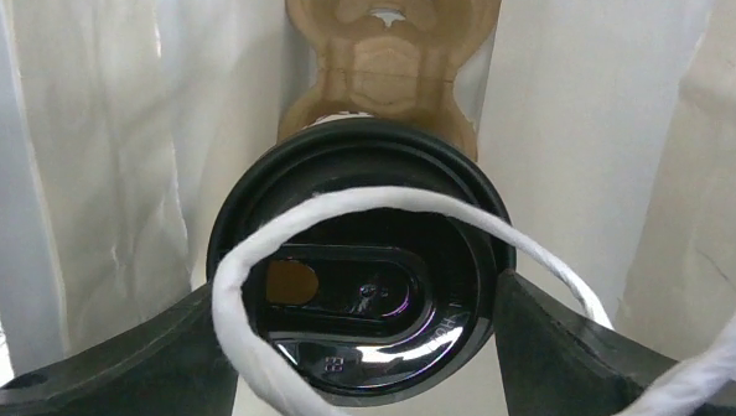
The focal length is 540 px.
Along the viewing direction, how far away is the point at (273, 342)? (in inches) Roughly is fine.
6 inches
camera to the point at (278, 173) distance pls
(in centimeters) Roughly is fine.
14 centimeters
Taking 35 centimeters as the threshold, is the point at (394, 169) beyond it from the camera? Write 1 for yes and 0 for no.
0
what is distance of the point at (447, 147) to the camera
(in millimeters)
144 millimeters
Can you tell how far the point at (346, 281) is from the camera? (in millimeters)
142 millimeters
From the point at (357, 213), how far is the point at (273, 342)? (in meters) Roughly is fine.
0.04 meters
